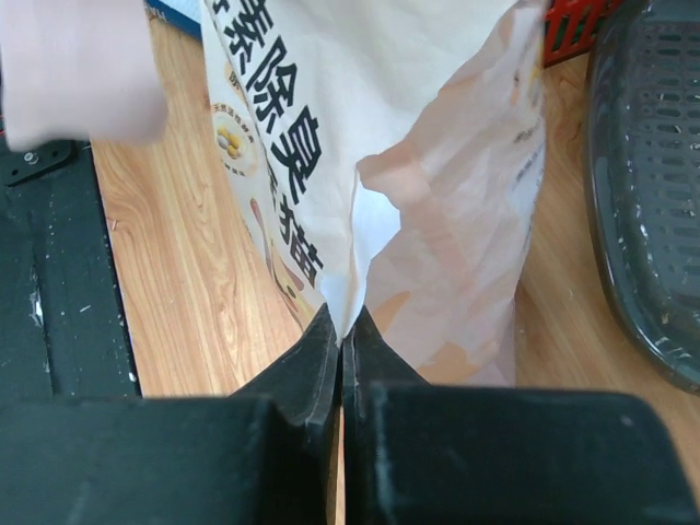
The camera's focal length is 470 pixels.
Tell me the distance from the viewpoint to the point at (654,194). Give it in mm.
Roughly 241 mm.

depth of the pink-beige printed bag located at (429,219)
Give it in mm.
It's roughly 135 mm from the lens.

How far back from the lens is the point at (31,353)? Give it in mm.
Roughly 350 mm.

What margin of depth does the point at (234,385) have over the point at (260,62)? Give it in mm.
Roughly 192 mm farther from the camera.

